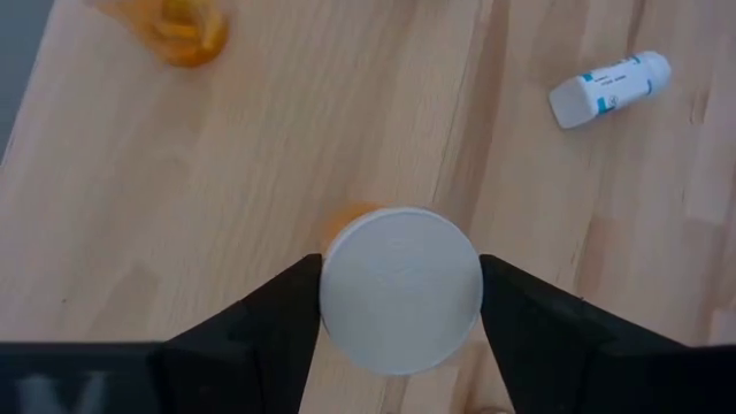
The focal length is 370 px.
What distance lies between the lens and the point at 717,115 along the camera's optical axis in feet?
1.19

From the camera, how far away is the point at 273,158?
17.6 cm

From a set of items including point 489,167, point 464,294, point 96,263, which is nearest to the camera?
point 464,294

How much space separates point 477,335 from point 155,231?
27.2 cm

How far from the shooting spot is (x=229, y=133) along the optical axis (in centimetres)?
17.4

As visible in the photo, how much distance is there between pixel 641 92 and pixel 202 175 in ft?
1.11

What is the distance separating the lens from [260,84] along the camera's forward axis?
17.6cm

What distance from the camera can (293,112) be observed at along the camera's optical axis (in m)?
0.18

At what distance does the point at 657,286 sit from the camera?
349 mm

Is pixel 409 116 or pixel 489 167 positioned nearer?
pixel 409 116

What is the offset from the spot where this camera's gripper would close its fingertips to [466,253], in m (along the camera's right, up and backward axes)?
(0.015, 0.008, 0.013)

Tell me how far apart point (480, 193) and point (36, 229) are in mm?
303

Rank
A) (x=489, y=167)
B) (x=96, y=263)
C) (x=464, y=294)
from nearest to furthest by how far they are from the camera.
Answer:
1. (x=464, y=294)
2. (x=96, y=263)
3. (x=489, y=167)

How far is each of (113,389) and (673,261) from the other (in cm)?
44.6

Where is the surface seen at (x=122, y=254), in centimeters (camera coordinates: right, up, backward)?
(-11.2, -2.0, -16.7)

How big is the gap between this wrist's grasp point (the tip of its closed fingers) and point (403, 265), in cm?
1.6

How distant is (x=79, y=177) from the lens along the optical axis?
0.17 m

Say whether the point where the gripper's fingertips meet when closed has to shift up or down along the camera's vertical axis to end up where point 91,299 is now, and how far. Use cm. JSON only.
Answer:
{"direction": "down", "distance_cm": 2.1}

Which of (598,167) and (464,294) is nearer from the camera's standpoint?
(464,294)

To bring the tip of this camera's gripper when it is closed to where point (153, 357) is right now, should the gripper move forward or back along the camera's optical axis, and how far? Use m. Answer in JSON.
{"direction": "back", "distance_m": 0.075}

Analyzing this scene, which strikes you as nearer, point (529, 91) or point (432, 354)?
point (432, 354)

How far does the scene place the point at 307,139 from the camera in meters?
0.18

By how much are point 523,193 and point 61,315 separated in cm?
33.5

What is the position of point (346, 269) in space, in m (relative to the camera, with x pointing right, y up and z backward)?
(-0.006, -0.015, -0.093)

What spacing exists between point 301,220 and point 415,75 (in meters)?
0.09

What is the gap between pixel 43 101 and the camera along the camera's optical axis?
0.541 ft

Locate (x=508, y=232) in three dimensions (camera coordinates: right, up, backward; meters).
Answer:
(0.125, -0.020, -0.337)
